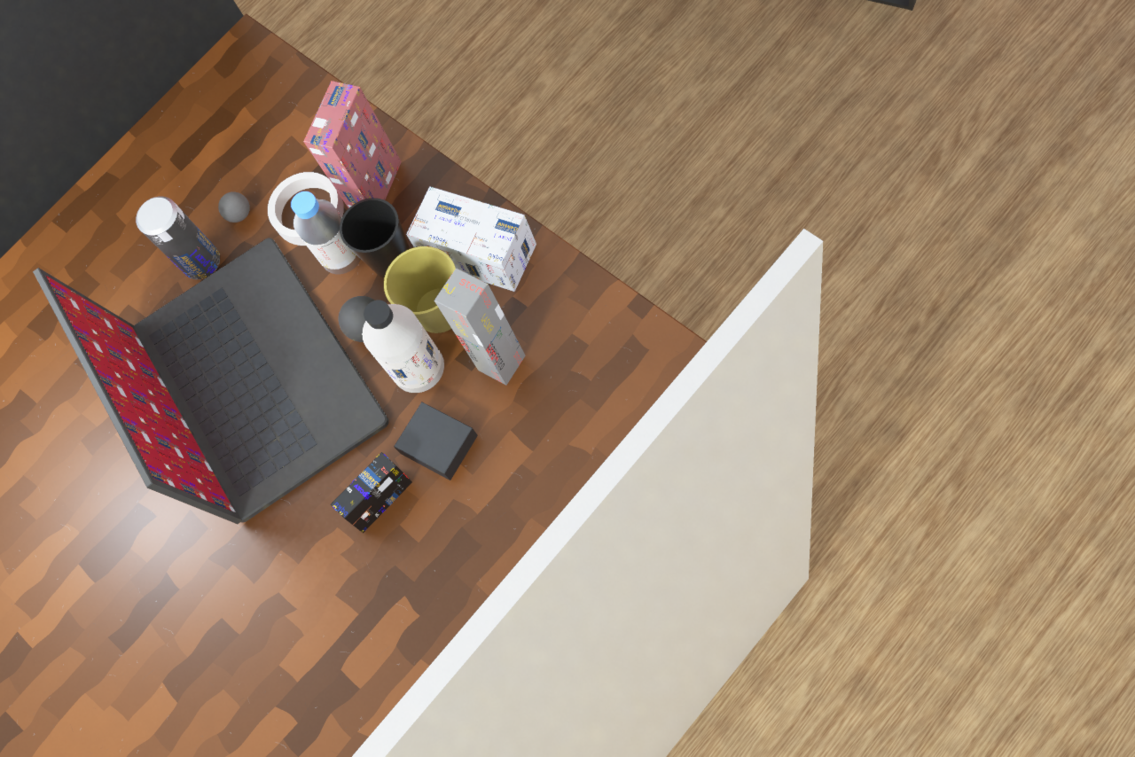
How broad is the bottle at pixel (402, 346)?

0.2 feet

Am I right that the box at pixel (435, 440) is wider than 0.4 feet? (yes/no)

no

